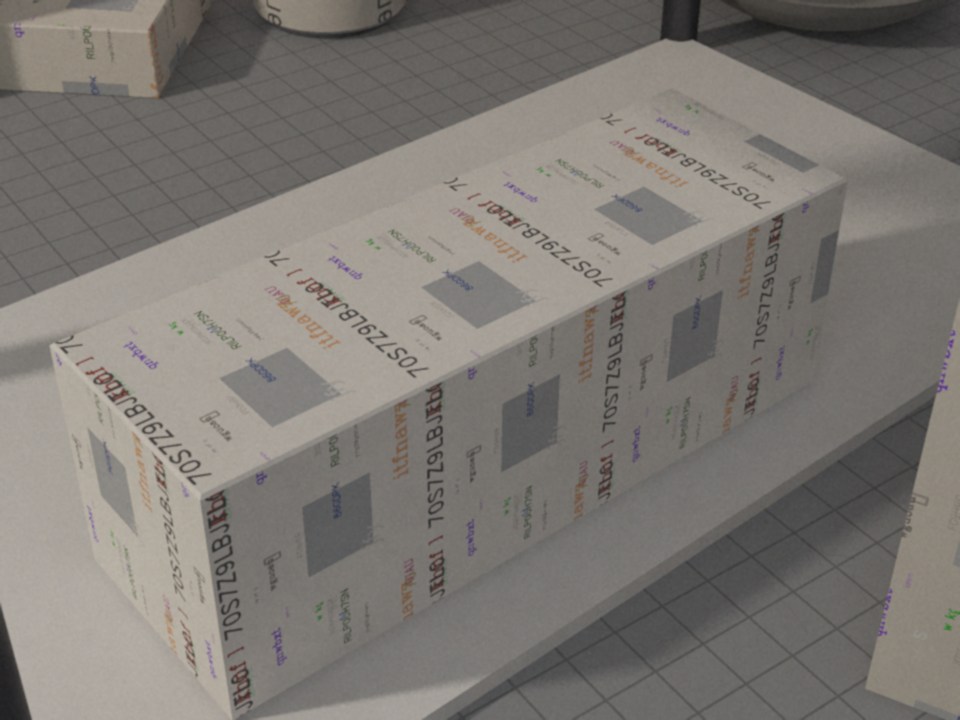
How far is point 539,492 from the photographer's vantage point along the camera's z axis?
15.13 inches

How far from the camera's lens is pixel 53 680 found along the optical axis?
0.359 m

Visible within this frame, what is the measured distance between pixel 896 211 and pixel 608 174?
160 mm

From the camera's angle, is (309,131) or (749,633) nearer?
(749,633)

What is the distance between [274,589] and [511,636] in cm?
6.6

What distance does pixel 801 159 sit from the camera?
0.414 m

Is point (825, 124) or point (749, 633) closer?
point (749, 633)

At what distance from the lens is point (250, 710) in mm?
352

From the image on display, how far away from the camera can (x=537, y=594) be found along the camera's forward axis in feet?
1.252

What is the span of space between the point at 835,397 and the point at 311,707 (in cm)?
18.3

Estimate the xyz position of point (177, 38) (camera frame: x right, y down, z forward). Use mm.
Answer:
(-123, -130, 618)

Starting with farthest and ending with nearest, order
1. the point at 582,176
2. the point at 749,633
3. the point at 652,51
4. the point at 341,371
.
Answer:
the point at 652,51, the point at 582,176, the point at 749,633, the point at 341,371

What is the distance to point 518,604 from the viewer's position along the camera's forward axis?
1.243 ft

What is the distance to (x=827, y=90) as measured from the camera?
1.989 ft

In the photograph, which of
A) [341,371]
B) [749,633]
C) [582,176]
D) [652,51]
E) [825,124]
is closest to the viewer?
[341,371]

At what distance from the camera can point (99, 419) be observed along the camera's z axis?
0.339m

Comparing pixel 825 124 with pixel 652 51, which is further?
pixel 652 51

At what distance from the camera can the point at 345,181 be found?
0.538m

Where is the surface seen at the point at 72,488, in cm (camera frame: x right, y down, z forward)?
(-11.0, 3.5, 41.2)

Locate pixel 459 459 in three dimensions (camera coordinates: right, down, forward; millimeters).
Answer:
(-5, 23, 356)

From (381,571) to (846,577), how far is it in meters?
0.124

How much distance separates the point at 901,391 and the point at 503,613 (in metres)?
0.147

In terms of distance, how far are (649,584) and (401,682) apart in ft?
0.239
